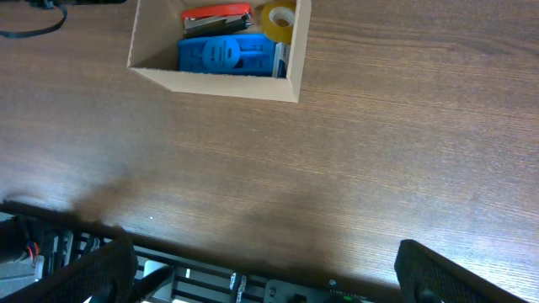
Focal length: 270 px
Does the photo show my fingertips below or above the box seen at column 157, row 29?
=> below
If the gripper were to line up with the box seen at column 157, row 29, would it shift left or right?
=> left
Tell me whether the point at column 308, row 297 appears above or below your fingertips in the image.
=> below
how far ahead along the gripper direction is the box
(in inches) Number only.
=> 12.5
